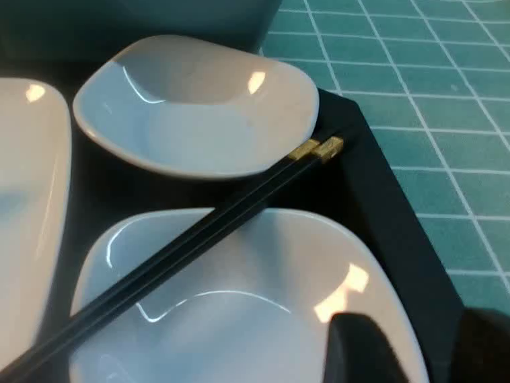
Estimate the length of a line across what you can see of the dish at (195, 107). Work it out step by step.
Actual span ≈ 12.2 cm
Opposite edges: (87, 81), (304, 140)
Span in pixels = sqrt((304 - 87)^2 + (140 - 81)^2) = 225 px
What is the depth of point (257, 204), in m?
0.270
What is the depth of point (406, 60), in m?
0.453
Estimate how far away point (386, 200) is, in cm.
28.6
